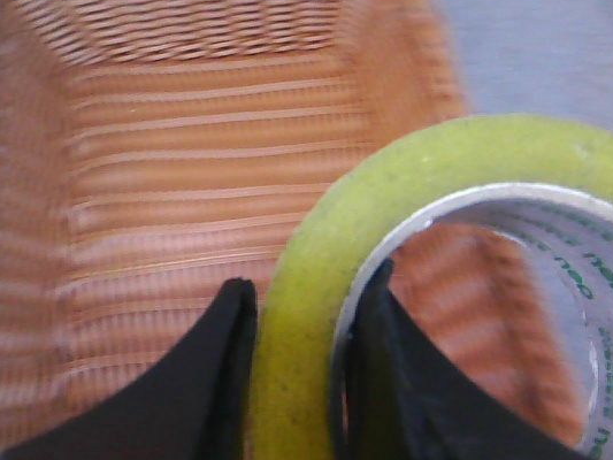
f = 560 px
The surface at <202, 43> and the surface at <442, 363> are 30.1 cm apart.
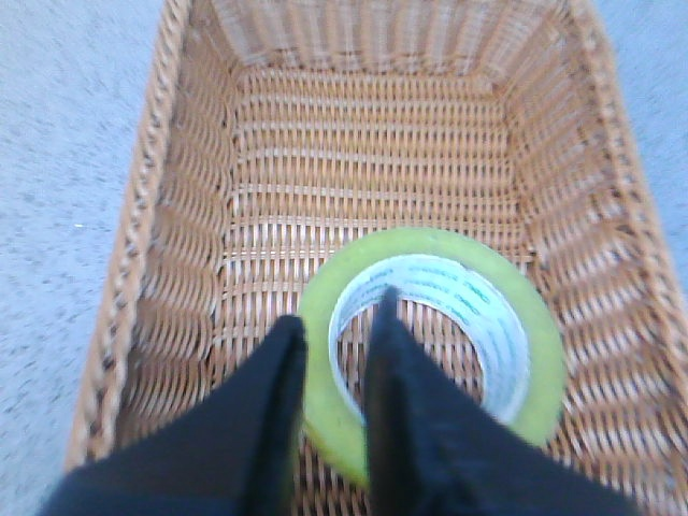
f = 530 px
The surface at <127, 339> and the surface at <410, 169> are 18.7 cm apart.
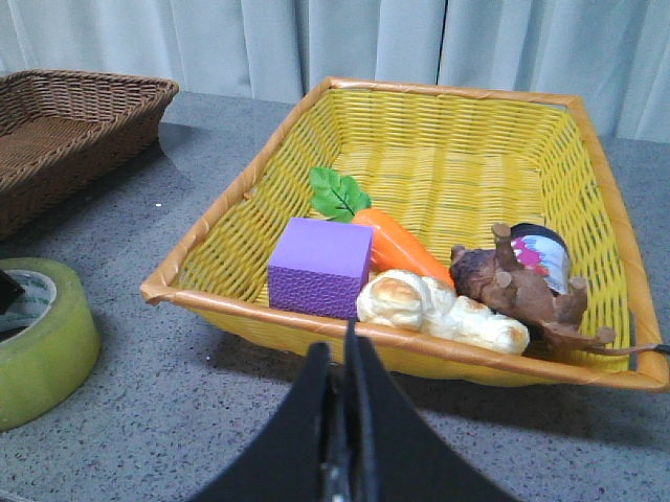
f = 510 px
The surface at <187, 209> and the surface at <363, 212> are 19.6 cm apart.
